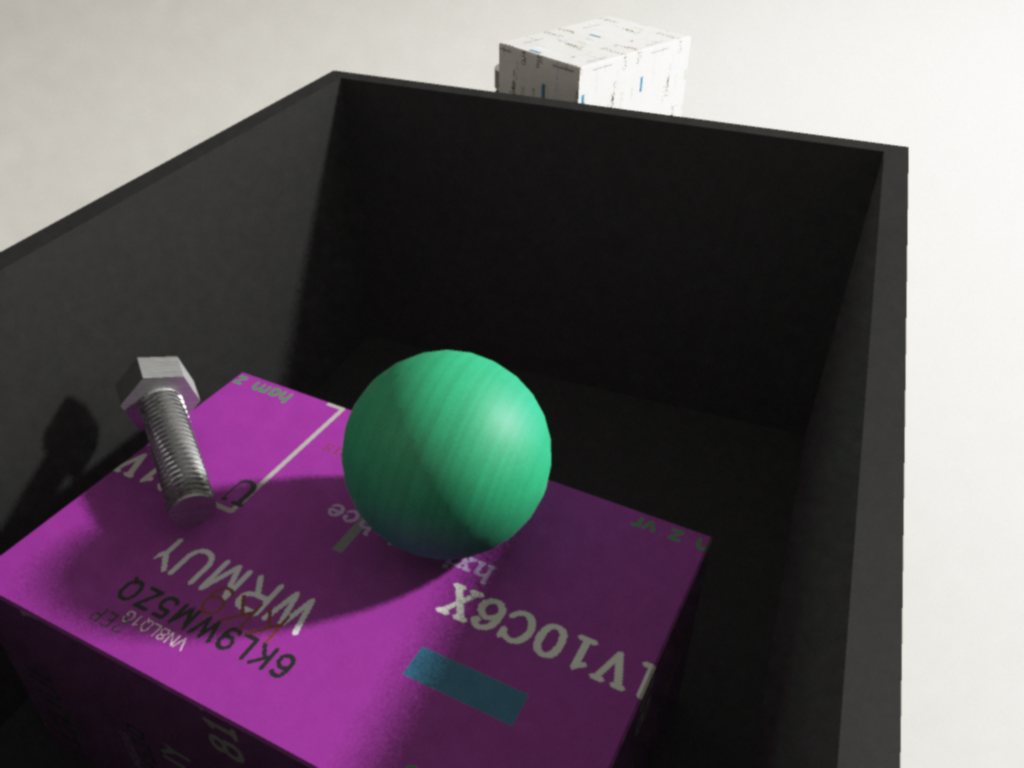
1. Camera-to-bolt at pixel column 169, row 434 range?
12 inches.
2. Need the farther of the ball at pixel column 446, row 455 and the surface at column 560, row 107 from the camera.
The surface at column 560, row 107.
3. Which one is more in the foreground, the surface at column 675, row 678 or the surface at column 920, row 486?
The surface at column 675, row 678.
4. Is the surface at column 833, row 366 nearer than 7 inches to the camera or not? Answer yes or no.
No.
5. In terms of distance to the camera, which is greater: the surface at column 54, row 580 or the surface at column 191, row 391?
The surface at column 191, row 391.
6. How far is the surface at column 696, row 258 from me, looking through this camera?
18 inches.
